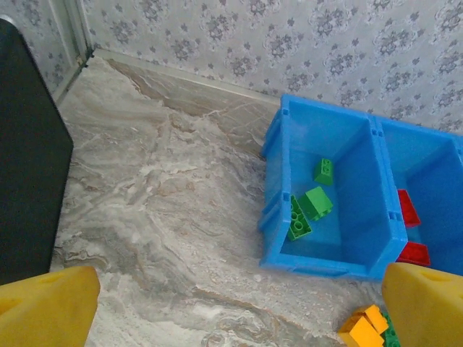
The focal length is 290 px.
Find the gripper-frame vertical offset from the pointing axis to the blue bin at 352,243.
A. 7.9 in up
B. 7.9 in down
B
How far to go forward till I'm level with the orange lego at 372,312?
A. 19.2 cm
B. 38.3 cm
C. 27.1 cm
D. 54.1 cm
A
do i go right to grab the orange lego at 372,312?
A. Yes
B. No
A
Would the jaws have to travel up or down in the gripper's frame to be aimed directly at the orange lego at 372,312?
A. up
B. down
B
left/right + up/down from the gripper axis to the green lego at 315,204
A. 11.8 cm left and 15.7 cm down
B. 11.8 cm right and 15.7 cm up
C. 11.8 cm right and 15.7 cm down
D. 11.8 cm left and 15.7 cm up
C
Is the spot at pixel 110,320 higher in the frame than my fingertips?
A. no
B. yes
A
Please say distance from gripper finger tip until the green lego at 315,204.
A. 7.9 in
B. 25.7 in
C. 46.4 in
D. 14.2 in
D
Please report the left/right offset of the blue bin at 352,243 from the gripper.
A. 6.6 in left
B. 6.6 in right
B
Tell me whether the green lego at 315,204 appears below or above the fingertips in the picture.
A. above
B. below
A
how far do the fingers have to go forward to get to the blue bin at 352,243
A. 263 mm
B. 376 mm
A
